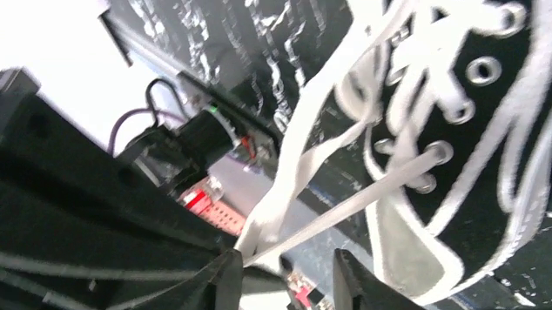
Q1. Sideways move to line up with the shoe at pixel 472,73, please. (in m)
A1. 0.060 metres right

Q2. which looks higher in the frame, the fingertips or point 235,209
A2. point 235,209

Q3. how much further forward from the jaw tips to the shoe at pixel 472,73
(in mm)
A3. approximately 26 millimetres

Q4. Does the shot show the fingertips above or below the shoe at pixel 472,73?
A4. below

